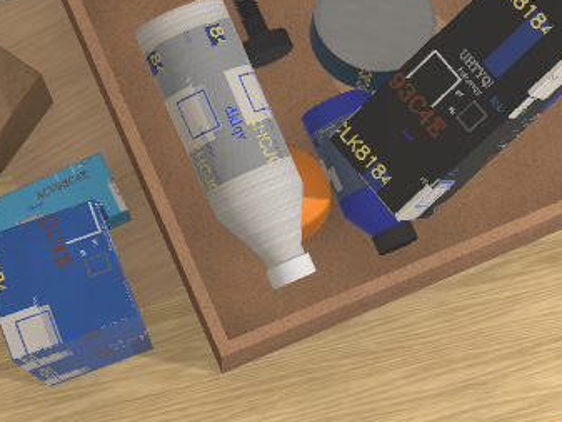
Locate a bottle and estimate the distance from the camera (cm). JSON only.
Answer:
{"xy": [229, 132], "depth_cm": 95.3}

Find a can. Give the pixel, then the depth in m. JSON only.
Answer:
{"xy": [369, 24], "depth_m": 1.034}

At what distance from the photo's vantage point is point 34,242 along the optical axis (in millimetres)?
885

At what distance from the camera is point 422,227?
1.084 meters

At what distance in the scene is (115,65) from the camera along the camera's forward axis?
109.8 cm

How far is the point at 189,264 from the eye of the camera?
0.954 metres

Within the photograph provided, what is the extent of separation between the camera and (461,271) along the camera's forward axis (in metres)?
1.071

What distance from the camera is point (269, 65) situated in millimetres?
1102

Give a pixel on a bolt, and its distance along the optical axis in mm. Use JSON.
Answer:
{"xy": [257, 30], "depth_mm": 1079}
